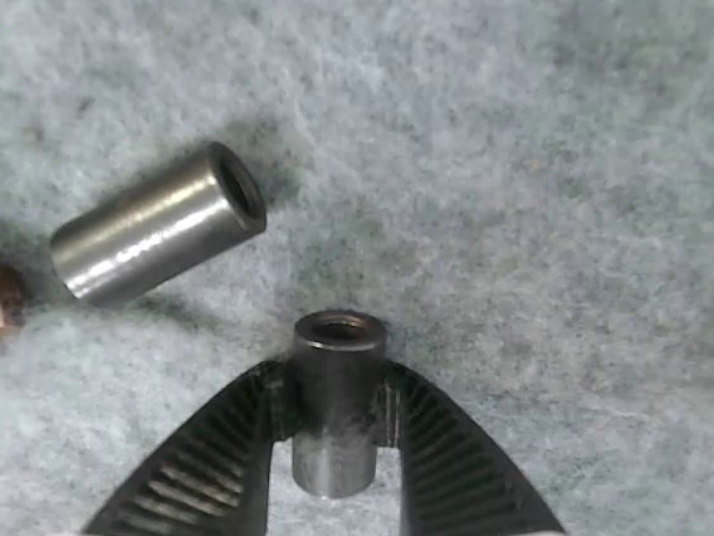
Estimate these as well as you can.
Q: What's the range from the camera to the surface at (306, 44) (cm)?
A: about 10 cm
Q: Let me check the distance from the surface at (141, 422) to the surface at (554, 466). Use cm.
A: about 9 cm
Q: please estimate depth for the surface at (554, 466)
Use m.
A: about 0.12 m
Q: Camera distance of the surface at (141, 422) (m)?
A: about 0.13 m
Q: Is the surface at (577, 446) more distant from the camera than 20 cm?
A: no
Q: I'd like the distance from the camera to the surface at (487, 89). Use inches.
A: about 4 in
